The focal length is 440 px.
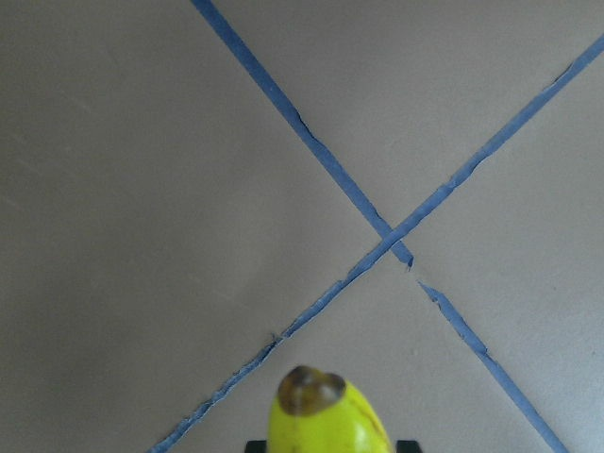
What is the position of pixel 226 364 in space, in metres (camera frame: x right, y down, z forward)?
(-0.053, 0.095, 0.307)

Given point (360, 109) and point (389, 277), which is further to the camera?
point (389, 277)

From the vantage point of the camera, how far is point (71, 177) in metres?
0.27

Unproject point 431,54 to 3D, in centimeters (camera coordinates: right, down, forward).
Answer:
(9.1, -12.3, 30.8)

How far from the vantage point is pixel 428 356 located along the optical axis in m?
0.34

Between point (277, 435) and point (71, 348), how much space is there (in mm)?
203

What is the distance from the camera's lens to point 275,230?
0.30m

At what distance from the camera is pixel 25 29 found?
0.836ft

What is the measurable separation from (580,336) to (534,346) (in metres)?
0.04

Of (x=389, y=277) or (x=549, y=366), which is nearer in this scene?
(x=389, y=277)

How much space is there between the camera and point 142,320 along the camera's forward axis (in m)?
0.29

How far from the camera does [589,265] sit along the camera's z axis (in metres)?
0.36

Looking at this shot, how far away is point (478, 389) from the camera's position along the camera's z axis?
353 millimetres

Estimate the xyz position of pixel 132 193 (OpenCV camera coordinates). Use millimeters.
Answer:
(-108, -22, 279)

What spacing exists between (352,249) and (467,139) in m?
0.12

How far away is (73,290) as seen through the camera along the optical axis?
0.918ft

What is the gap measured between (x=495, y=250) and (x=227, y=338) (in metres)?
0.21

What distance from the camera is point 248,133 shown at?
0.948 feet

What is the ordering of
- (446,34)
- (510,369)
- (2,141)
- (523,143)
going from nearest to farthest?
(2,141)
(446,34)
(523,143)
(510,369)

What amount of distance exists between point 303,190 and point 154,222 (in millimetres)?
101

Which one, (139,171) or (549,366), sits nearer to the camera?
(139,171)

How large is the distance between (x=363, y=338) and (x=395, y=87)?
0.598 ft

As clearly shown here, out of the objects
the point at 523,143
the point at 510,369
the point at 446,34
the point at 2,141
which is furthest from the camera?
the point at 510,369
